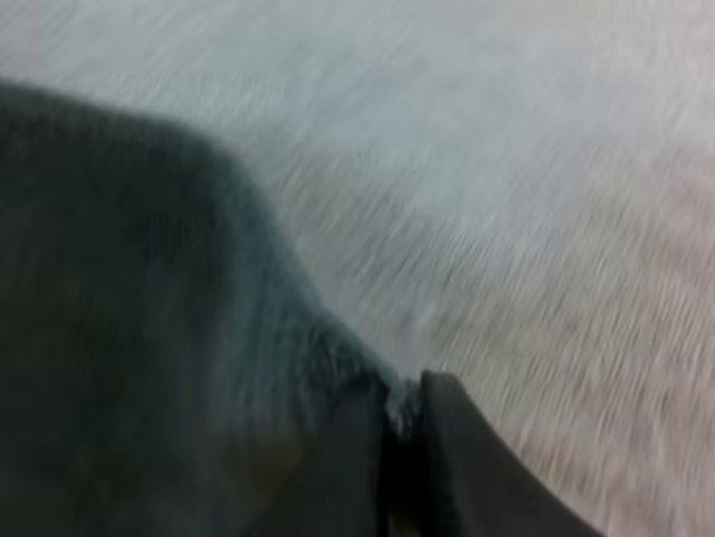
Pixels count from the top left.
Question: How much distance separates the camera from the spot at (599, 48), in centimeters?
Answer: 26.9 centimeters

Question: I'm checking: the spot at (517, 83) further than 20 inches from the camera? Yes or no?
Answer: no

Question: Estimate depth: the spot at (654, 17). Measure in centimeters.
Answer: 27.5 centimeters

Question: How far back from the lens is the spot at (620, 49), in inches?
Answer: 10.6 inches

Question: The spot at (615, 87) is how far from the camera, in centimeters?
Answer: 25.9 centimeters

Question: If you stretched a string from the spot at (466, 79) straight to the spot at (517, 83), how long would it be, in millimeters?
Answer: 20 millimeters

